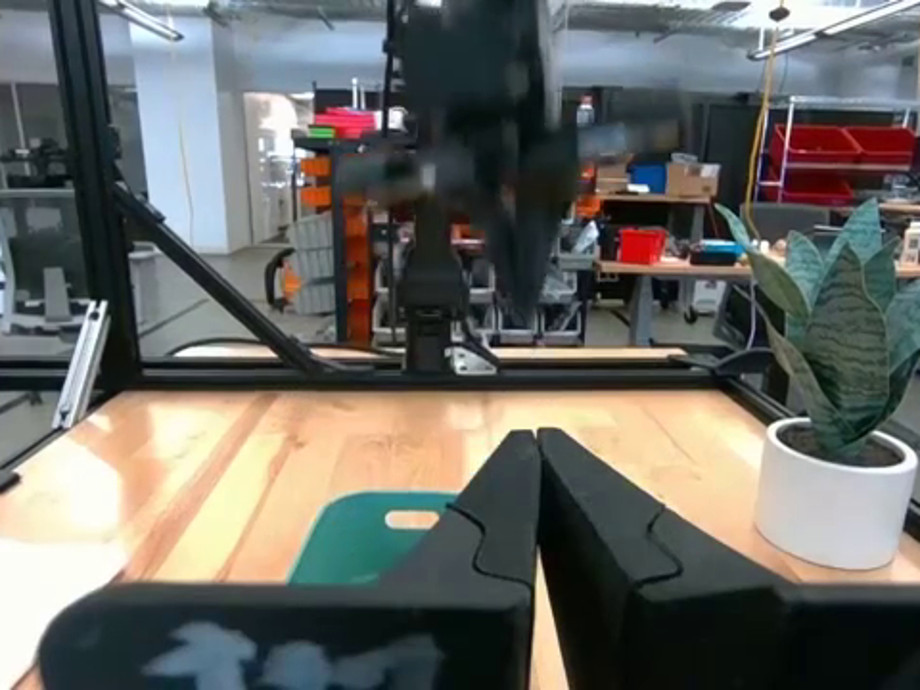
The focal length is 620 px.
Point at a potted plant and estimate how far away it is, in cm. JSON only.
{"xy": [863, 326], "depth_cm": 36.7}
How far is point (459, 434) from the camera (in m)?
0.62
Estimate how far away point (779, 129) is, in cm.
355.5
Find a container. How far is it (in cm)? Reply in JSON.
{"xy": [643, 242], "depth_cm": 232.2}
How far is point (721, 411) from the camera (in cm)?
69.0
